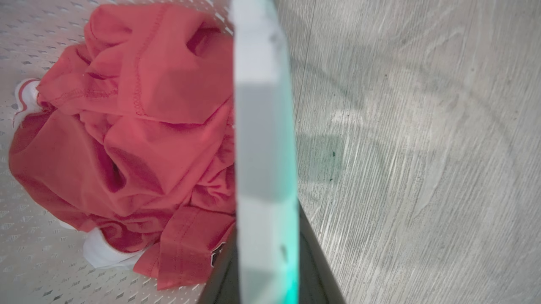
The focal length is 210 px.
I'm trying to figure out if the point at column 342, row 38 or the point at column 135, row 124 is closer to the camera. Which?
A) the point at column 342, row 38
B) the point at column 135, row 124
B)
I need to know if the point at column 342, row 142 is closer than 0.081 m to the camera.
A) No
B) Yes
A)
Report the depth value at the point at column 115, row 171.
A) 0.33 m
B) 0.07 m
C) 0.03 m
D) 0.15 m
D)
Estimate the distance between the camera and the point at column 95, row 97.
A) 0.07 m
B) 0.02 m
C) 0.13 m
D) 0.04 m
C)
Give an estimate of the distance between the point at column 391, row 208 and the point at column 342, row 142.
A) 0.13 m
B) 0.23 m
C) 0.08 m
C)
